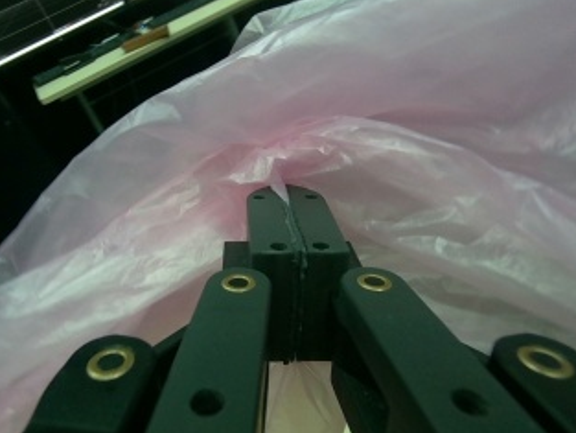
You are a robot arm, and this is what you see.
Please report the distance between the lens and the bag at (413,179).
0.131 metres
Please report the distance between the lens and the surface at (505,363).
0.060 metres
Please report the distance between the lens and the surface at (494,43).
0.144 metres
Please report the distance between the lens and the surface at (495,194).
0.133 metres
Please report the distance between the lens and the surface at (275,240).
0.088 metres
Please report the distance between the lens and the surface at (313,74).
0.141 metres
